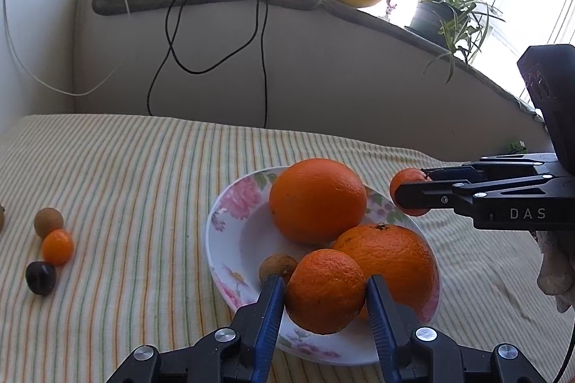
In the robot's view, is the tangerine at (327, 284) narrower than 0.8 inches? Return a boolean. False
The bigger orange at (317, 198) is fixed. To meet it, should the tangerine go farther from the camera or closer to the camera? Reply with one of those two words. Farther
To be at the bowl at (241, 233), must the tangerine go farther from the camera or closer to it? Farther
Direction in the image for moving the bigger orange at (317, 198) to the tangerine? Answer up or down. Down
